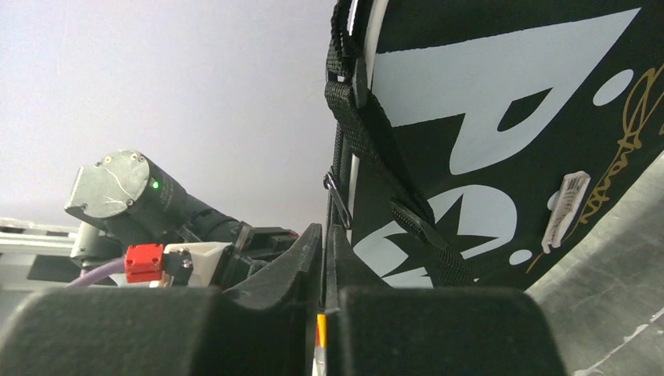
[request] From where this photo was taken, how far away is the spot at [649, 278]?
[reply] 25.4 centimeters
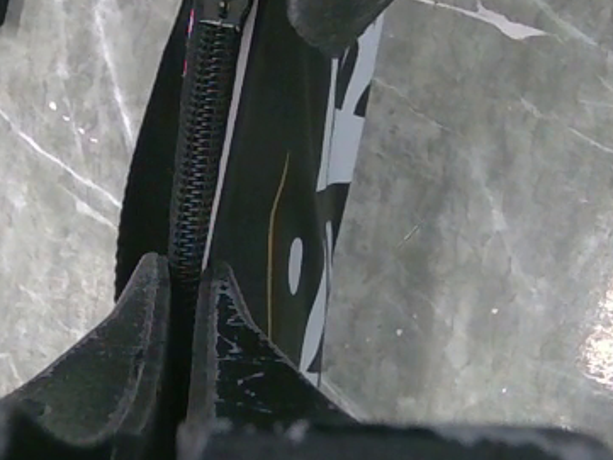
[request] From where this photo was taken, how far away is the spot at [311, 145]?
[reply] 19.9 centimeters
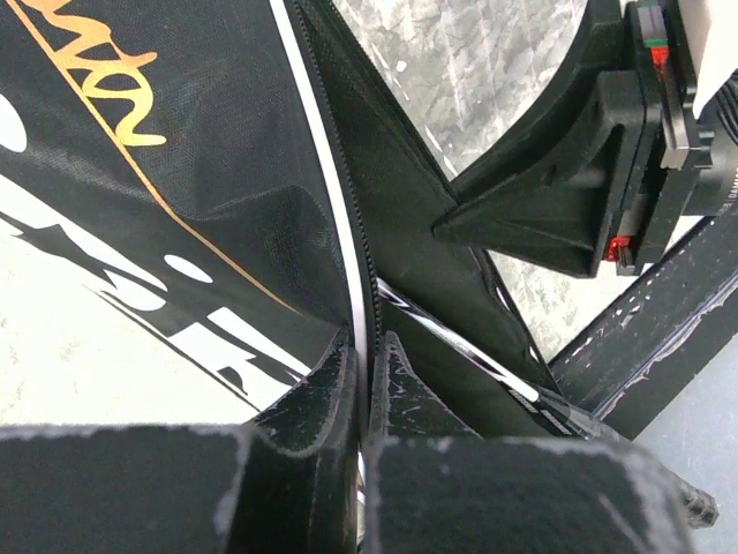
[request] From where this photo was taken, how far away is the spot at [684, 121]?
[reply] 15.1 centimeters
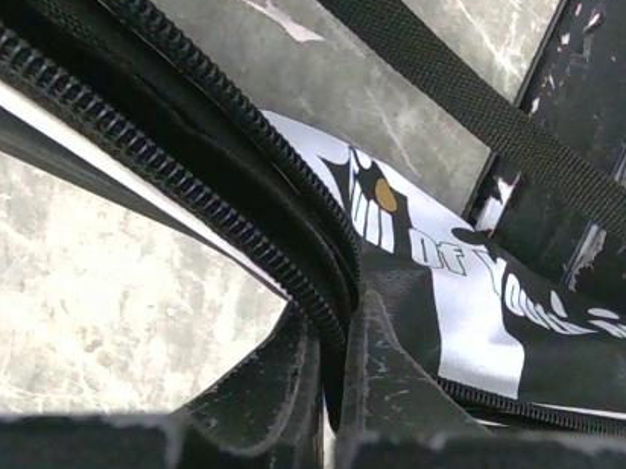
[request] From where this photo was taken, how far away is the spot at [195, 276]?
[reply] 32.5 centimeters
